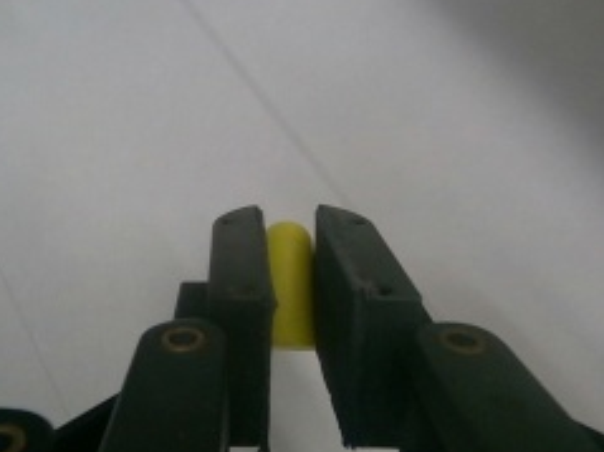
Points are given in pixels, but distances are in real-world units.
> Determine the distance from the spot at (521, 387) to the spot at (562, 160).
Approx. 121 millimeters.
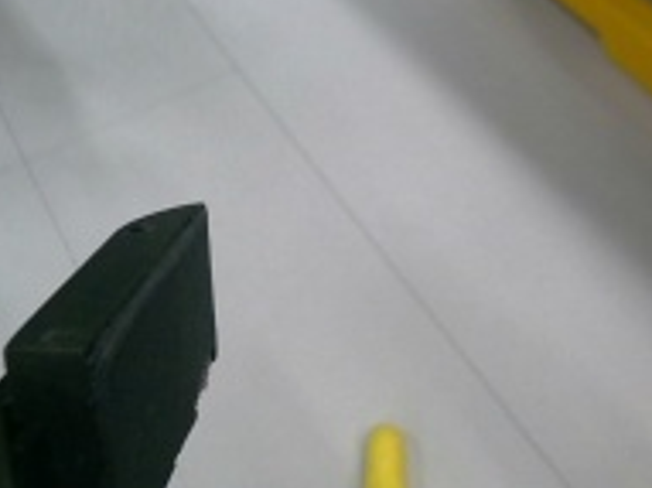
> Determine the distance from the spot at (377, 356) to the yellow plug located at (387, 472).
Approx. 42 millimeters.
